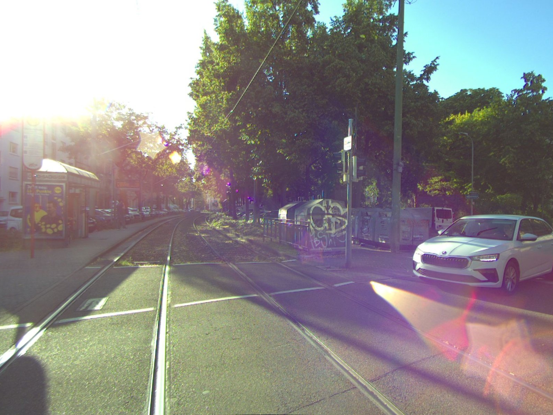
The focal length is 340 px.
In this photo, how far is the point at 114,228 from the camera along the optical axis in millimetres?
18481

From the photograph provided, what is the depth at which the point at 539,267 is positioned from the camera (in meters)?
8.37

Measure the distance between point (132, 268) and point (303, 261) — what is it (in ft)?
13.9

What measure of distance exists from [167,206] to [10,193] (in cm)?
2403

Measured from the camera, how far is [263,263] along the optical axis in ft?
28.1

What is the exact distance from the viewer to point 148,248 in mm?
12816

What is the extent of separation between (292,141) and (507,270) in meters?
11.3

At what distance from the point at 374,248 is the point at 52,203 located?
1111 centimetres

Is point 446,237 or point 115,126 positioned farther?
point 115,126

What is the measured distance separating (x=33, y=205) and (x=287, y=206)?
890cm

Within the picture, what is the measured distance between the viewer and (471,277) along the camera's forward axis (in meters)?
6.97

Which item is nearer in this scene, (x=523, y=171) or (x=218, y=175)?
(x=523, y=171)

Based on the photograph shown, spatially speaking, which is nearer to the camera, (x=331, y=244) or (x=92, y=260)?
(x=92, y=260)

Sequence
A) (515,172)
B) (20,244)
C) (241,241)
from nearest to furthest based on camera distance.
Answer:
(20,244) → (241,241) → (515,172)

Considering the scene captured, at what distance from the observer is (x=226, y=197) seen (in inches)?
1720

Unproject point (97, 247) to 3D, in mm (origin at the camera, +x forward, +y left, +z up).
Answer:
(10606, 5632, -1201)

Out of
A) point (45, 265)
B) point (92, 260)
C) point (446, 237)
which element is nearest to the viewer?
point (446, 237)

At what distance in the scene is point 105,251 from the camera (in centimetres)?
1053

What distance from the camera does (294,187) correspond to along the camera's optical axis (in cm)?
6577

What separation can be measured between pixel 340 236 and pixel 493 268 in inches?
233

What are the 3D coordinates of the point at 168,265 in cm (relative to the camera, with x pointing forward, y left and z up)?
(807, 258, -133)

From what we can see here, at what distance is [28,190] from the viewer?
9.25 m

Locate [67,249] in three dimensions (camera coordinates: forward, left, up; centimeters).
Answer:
(1010, 629, -121)
